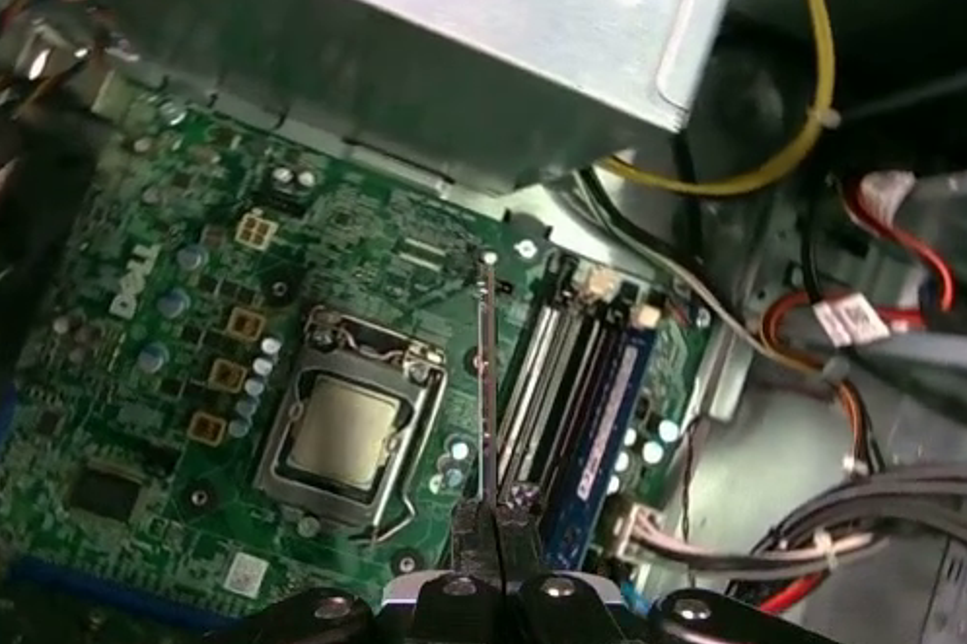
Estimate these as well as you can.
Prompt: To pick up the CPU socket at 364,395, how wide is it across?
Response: roughly 5.1cm

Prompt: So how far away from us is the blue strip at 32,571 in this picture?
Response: roughly 24.6cm

